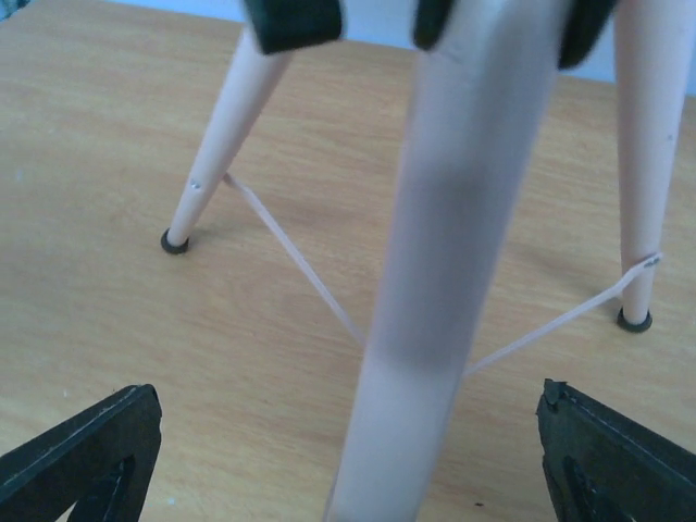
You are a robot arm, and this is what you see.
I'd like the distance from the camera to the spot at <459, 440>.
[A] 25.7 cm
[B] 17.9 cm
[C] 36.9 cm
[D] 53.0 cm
[A] 25.7 cm
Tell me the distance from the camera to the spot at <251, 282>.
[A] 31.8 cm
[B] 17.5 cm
[A] 31.8 cm
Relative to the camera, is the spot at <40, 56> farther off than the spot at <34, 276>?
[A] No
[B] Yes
[B] Yes
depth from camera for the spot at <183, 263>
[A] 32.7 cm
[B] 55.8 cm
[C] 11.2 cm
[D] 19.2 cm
[A] 32.7 cm
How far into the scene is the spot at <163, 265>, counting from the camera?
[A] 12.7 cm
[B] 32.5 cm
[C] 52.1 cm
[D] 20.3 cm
[B] 32.5 cm
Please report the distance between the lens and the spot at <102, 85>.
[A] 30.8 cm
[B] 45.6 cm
[B] 45.6 cm
